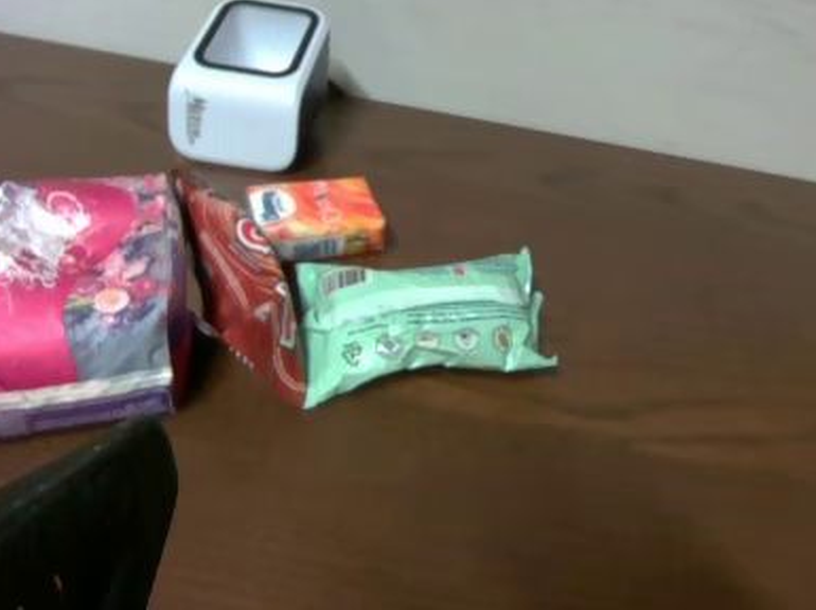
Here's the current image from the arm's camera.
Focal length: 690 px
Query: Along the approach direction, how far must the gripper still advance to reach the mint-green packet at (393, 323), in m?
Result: 0.200 m.
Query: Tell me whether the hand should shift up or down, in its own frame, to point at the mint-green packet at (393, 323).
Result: Down.
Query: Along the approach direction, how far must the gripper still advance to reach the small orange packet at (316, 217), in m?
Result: 0.288 m.
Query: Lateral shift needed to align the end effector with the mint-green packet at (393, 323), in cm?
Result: Left: 5.6 cm.
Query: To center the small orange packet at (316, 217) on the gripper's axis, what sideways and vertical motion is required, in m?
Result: Left: 0.113 m, then down: 0.088 m.
